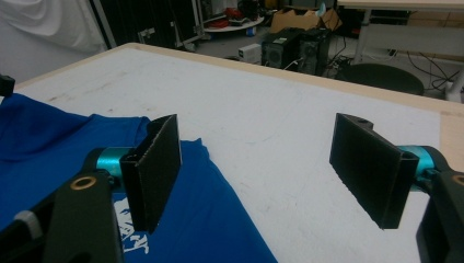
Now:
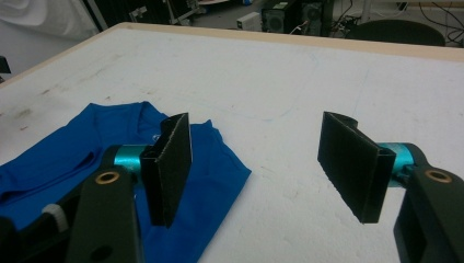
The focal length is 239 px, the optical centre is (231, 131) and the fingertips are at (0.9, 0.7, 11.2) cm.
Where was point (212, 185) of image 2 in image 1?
[196, 195]
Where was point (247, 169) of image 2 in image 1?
[228, 184]
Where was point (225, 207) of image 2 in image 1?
[205, 218]
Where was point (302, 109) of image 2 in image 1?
[283, 136]
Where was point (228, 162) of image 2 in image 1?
[212, 176]
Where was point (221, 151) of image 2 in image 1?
[207, 166]
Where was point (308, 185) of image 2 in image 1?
[278, 202]
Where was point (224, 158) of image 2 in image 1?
[209, 172]
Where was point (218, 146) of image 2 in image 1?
[205, 161]
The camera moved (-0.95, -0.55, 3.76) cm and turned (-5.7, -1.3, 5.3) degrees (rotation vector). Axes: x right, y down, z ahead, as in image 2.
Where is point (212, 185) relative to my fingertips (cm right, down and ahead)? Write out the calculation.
In image 1: (196, 195)
Lens distortion: small
With the camera's turn undone = (196, 195) rotated by (5.7, 1.3, -5.3) degrees = (207, 173)
Shift in y = 173 - 185 = -12 px
Pixels from centre = 173 - 131 = 42 px
Depth = (focal length · move down - pixels from centre · move ahead) / shift = (239 · (-0.55) - 42 · 3.76) / (-12) = (-131.45 - 157.92) / (-12) = -289.37 / (-12) = 24.1 cm
Right of the camera = (x - centre x) · depth / focal length = (212 - 231) · 24.1 / 239 = -1.9 cm
Down from the camera = (y - centre y) · depth / focal length = (185 - 131) · 24.1 / 239 = 5.4 cm
Offset = (right, down, depth) - fingertips = (-1.9, 5.4, 24.1) - (0.9, 0.7, 11.2) = (-2.8, 4.7, 12.9) cm
Between the fingers? no
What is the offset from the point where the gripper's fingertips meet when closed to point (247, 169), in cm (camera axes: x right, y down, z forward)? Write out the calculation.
In image 1: (228, 184)
Lens distortion: small, but the point shifts too little to triangulate reliably
Estimated depth ≈ 23.9 cm
Right of the camera = (x - centre x) · depth / focal length = (247 - 231) · 23.9 / 239 = 1.6 cm
Down from the camera = (y - centre y) · depth / focal length = (169 - 131) · 23.9 / 239 = 3.8 cm
Offset = (right, down, depth) - fingertips = (1.6, 3.8, 23.9) - (0.9, 0.7, 11.2) = (0.7, 3.1, 12.7) cm
Between the fingers? no
